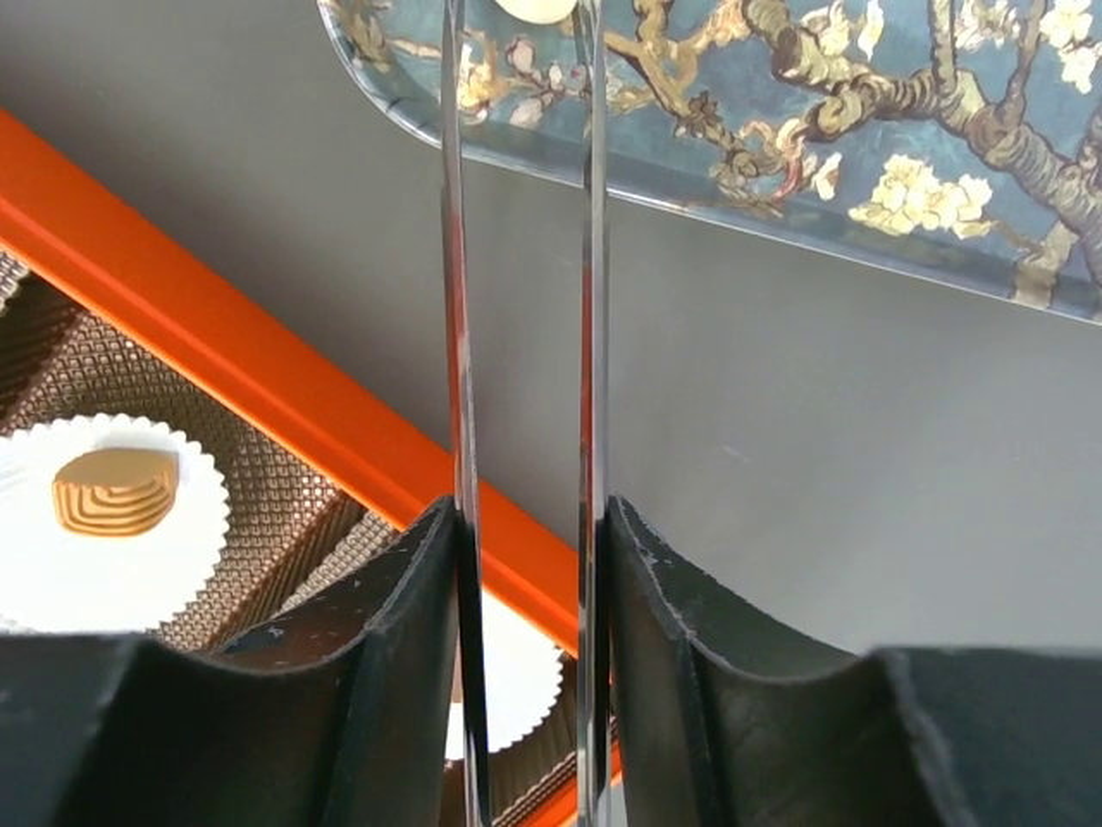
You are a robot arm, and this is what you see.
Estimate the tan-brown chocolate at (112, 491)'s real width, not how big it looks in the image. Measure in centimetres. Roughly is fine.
3 cm.

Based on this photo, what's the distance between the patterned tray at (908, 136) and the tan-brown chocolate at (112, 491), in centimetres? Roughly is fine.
25 cm.

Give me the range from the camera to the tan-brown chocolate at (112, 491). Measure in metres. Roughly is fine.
0.19 m.

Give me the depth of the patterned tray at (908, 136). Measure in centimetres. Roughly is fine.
20 cm.

